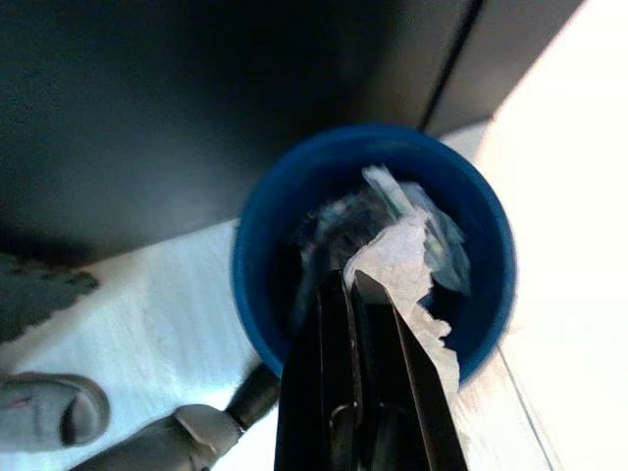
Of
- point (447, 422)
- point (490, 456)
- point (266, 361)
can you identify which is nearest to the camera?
point (447, 422)

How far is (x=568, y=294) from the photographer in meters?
0.603

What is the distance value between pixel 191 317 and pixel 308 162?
0.343 meters

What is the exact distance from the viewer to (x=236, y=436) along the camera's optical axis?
456mm

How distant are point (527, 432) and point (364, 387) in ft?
2.084

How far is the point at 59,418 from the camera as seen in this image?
1.952 ft

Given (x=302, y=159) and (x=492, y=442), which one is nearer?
(x=302, y=159)

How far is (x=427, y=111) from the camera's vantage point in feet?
1.757

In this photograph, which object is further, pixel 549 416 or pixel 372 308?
pixel 549 416

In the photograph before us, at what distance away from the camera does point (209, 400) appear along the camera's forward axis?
1.995ft

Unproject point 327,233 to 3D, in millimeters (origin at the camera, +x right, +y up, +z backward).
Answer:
(15, -2, -476)

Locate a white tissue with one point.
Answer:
[406, 259]

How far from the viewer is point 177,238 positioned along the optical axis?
663 millimetres

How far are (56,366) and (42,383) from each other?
2.8 centimetres

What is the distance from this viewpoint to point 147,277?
64.4 cm

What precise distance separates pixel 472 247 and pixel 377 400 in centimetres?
43.5

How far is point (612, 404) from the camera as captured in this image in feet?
1.870

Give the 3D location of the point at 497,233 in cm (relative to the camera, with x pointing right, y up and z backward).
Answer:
(19.3, -0.2, -41.7)
